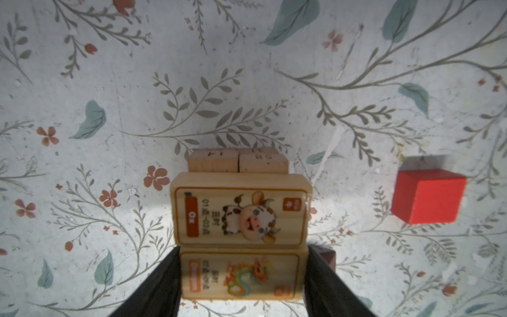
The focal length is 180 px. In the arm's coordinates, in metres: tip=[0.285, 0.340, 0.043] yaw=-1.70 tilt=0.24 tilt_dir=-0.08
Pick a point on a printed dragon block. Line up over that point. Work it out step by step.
Printed dragon block: pixel (241, 274)
Going straight down, the gripper lands at: (242, 256)
Gap right in the picture ≈ 0.000 m
Gap up in the picture ≈ 0.000 m
Picture right, in the arm's axes = (cos(yaw), sin(yaw)) = (cos(-1.70), sin(-1.70)) = (-0.129, -0.992)
Picture up, in the arm's axes = (-sin(yaw), cos(yaw)) = (0.992, -0.129)
Move = gap right × picture right + gap up × picture up = 0.000 × (-0.129, -0.992) + 0.000 × (0.992, -0.129) = (0.000, 0.000) m
New position = tip + move = (0.285, 0.340) + (0.000, 0.000) = (0.285, 0.340) m
Length of the move = √(0.000² + 0.000²) = 0.000 m
Lined up before moving (within 0.02 m)? 0.000 < 0.02, so yes
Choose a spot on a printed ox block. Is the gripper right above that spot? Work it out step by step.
Printed ox block: pixel (238, 214)
Going straight down, the gripper lands at: (242, 256)
Gap right in the picture ≈ -0.001 m
Gap up in the picture ≈ 0.030 m
Picture right, in the arm's axes = (cos(yaw), sin(yaw)) = (cos(-1.70), sin(-1.70)) = (-0.129, -0.992)
Picture up, in the arm's axes = (-sin(yaw), cos(yaw)) = (0.992, -0.129)
Move = gap right × picture right + gap up × picture up = -0.001 × (-0.129, -0.992) + 0.030 × (0.992, -0.129) = (0.030, -0.003) m
New position = tip + move = (0.285, 0.340) + (0.030, -0.003) = (0.315, 0.337) m
Length of the move = √(0.030² + (-0.003)²) = 0.030 m
Lined up (within 0.02 m)? 0.030 ≥ 0.02, so no
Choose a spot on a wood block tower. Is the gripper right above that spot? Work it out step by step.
Wood block tower: pixel (237, 162)
Going straight down, the gripper lands at: (242, 256)
Gap right in the picture ≈ -0.002 m
Gap up in the picture ≈ 0.048 m
Picture right, in the arm's axes = (cos(yaw), sin(yaw)) = (cos(-1.70), sin(-1.70)) = (-0.129, -0.992)
Picture up, in the arm's axes = (-sin(yaw), cos(yaw)) = (0.992, -0.129)
Move = gap right × picture right + gap up × picture up = -0.002 × (-0.129, -0.992) + 0.048 × (0.992, -0.129) = (0.048, -0.004) m
New position = tip + move = (0.285, 0.340) + (0.048, -0.004) = (0.333, 0.336) m
Length of the move = √(0.048² + (-0.004)²) = 0.048 m
Lined up (within 0.02 m)? 0.048 ≥ 0.02, so no
